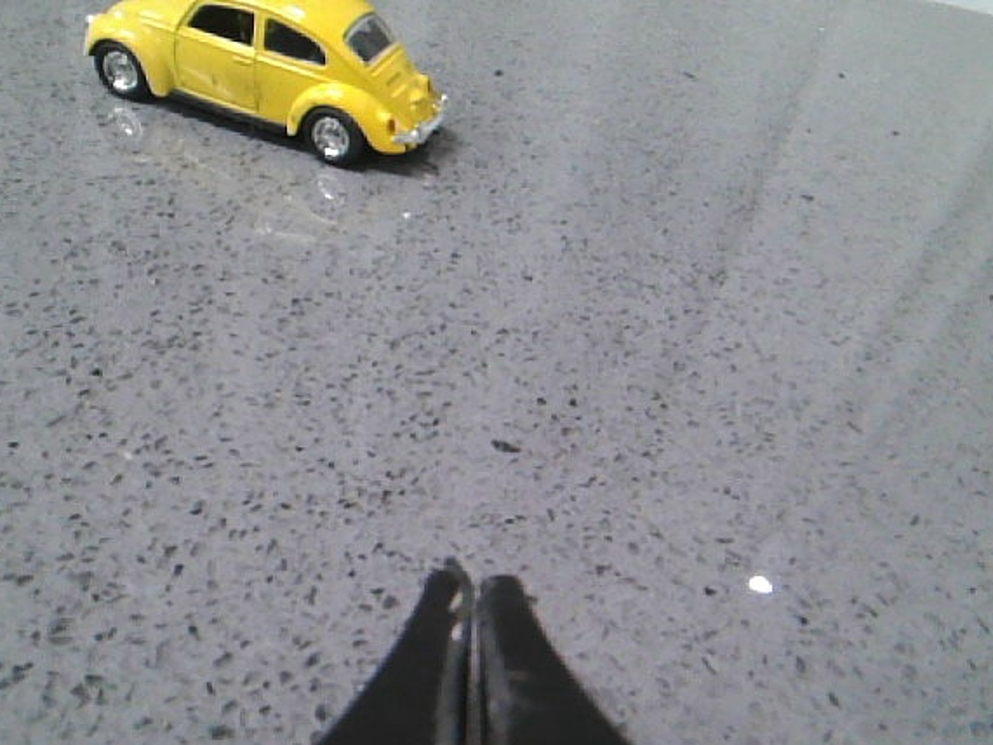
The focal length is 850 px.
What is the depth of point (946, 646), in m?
0.162
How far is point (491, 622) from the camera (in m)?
0.097
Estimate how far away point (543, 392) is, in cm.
19.7
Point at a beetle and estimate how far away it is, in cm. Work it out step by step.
Pixel: (259, 68)
Endpoints: (101, 82), (433, 82)
Size in pixels = 433 - 101 = 332 px
Actual size: about 10.3 cm
Depth = focal length * actual size / size in pixels = 850 * 10.3 / 332 = 26.4 cm
